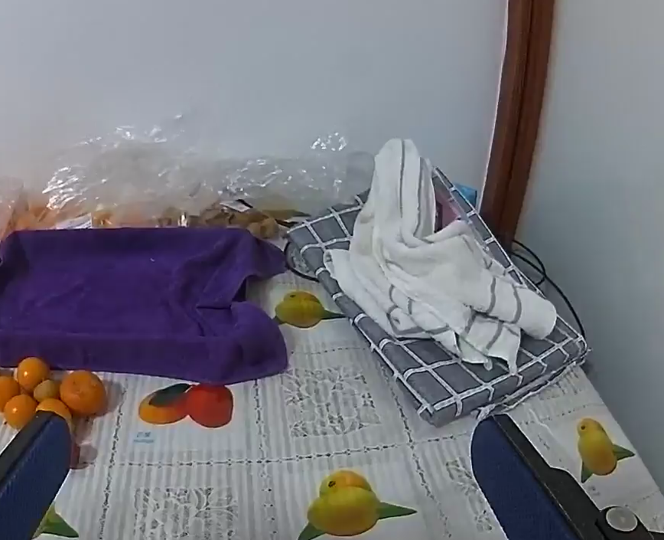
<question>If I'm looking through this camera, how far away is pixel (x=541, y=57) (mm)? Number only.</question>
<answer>599</answer>
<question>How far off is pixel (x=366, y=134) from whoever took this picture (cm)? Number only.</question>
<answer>68.0</answer>
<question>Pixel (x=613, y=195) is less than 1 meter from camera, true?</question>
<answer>yes</answer>
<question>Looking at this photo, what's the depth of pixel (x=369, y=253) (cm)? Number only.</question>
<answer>51.1</answer>
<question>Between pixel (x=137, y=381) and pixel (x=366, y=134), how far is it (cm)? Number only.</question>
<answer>47.4</answer>
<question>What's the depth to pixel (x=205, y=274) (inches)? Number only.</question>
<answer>20.8</answer>
